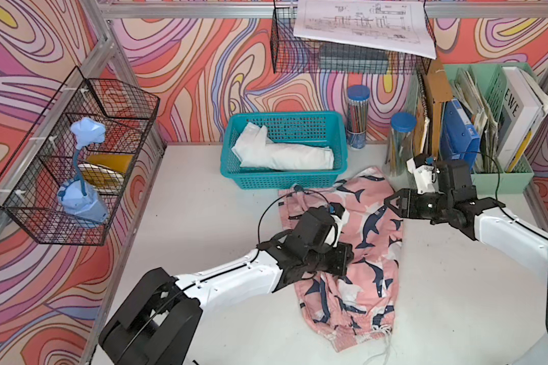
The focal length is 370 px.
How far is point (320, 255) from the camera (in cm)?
73.3
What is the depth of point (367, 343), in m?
0.827
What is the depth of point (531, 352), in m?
0.590
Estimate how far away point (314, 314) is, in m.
0.869
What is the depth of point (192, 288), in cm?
48.6
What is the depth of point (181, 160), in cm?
124.8
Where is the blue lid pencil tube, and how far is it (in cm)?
(358, 105), 109.3 cm
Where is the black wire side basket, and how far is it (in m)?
(79, 171), 0.715 m
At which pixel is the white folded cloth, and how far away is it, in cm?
(253, 148), 111.7 cm
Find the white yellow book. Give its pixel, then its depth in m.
(526, 104), 0.944 m
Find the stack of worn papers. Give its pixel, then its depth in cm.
(489, 156), 102.0 cm
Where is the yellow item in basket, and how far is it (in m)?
(107, 172), 0.718 m
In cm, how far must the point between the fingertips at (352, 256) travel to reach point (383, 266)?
9.3
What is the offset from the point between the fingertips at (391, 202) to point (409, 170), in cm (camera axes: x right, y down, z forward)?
3.1, -7.9, -5.9
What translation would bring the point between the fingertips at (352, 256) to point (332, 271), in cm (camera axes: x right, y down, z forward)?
-5.0, 1.1, -9.2
